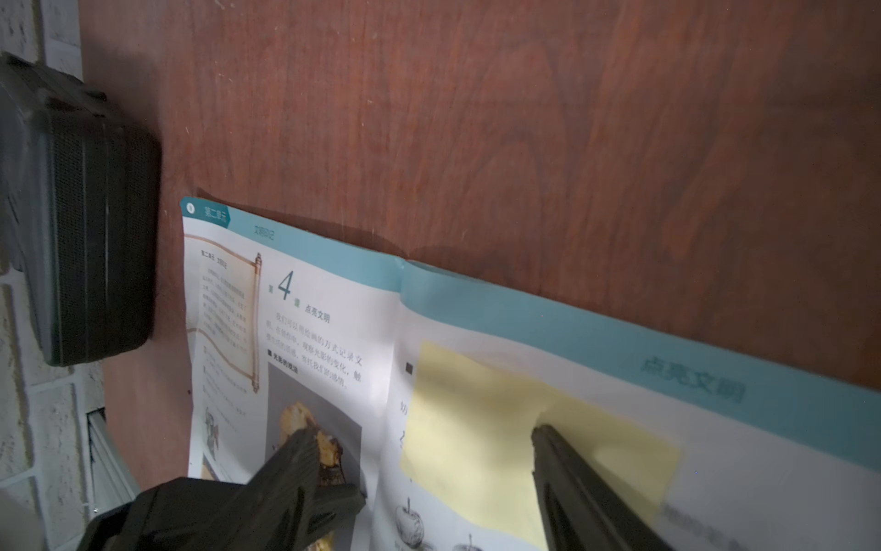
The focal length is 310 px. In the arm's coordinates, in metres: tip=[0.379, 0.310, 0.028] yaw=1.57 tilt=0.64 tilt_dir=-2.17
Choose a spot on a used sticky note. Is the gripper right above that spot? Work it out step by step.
Used sticky note: pixel (476, 418)
Spot straight below the gripper: (461, 414)
Offset right in the image ≈ 0.006 m
Offset up in the image ≈ 0.000 m
Image right, in the arm's axes = (cos(yaw), sin(yaw)) = (cos(1.57), sin(1.57)) = (0.001, 1.000)
Image up, in the arm's axes = (-sin(yaw), cos(yaw)) = (-1.000, 0.001)
Move = offset right × image right + offset up × image up = 0.006 × (0.001, 1.000) + 0.000 × (-1.000, 0.001) = (0.000, 0.006) m
Goal = tip + move = (0.379, 0.310) + (0.000, 0.006) = (0.379, 0.316) m
Distance to move = √(0.000² + 0.006²) = 0.006 m
Lined up (within 0.02 m)? 0.006 < 0.02, so yes
